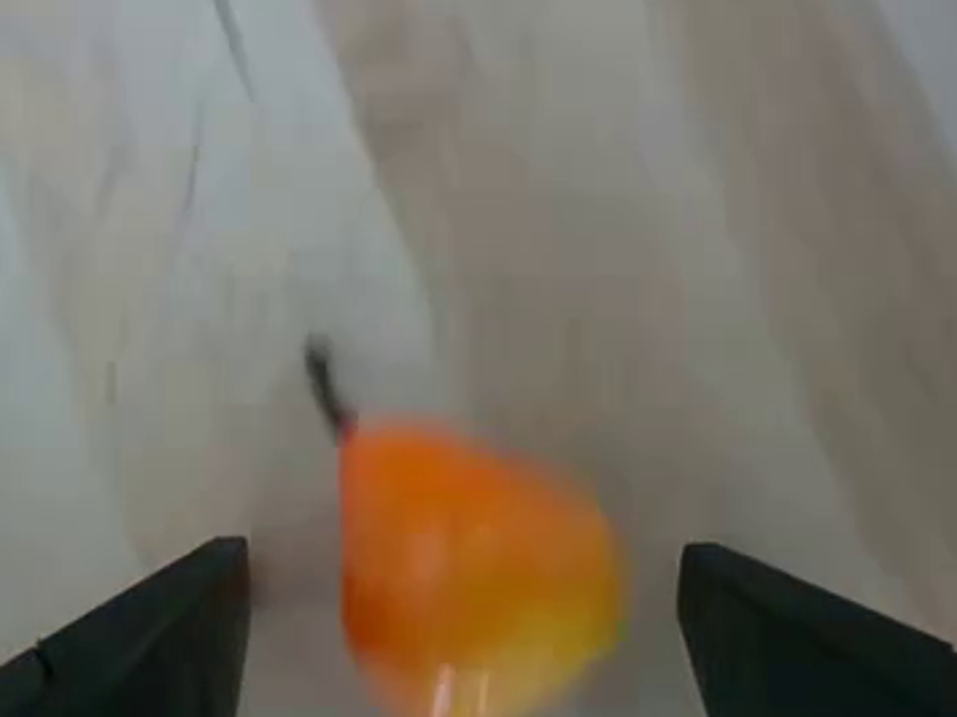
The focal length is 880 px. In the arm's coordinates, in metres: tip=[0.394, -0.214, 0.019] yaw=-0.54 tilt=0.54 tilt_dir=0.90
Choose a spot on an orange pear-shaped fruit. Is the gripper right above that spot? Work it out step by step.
Orange pear-shaped fruit: at (483, 594)
Where the gripper would land: (468, 575)
Offset right in the picture ≈ -0.002 m
Offset up in the picture ≈ -0.002 m
Picture right, in the arm's axes = (cos(yaw), sin(yaw)) = (cos(-0.54), sin(-0.54)) = (0.858, -0.514)
Picture up, in the arm's axes = (-sin(yaw), cos(yaw)) = (0.514, 0.858)
Move = offset right × picture right + offset up × picture up = -0.002 × (0.858, -0.514) + (-0.002) × (0.514, 0.858) = (-0.003, -0.001) m
Target = tip + move = (0.394, -0.214) + (-0.003, -0.001) = (0.391, -0.215) m
Length of the move = √((-0.003)² + (-0.001)²) = 0.003 m
Lined up (within 0.02 m)? 0.003 < 0.02, so yes
